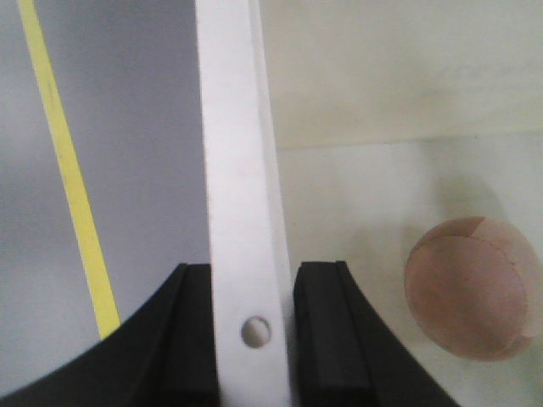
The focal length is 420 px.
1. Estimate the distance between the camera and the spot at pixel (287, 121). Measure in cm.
The image puts the spot at pixel (287, 121) at a depth of 30 centimetres.
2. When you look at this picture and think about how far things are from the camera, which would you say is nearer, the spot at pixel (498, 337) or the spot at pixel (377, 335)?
Measured from the camera, the closer of the spot at pixel (498, 337) and the spot at pixel (377, 335) is the spot at pixel (377, 335).
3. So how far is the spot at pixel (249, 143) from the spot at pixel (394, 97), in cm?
The segment joining the spot at pixel (249, 143) and the spot at pixel (394, 97) has a length of 22 centimetres.
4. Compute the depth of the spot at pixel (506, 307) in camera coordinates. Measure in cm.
The image puts the spot at pixel (506, 307) at a depth of 24 centimetres.
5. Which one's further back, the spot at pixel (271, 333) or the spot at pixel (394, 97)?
Of the spot at pixel (271, 333) and the spot at pixel (394, 97), the more remote from the camera is the spot at pixel (394, 97).
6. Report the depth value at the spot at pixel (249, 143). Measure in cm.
In this image, the depth of the spot at pixel (249, 143) is roughly 9 centimetres.
